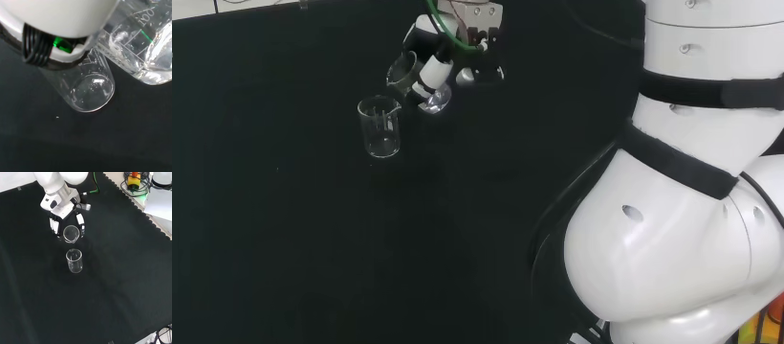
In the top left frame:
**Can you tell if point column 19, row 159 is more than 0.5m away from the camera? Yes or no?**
no

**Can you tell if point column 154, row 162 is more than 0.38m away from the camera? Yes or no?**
no

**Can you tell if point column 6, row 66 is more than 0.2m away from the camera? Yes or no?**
yes

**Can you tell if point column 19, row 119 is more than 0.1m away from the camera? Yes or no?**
yes

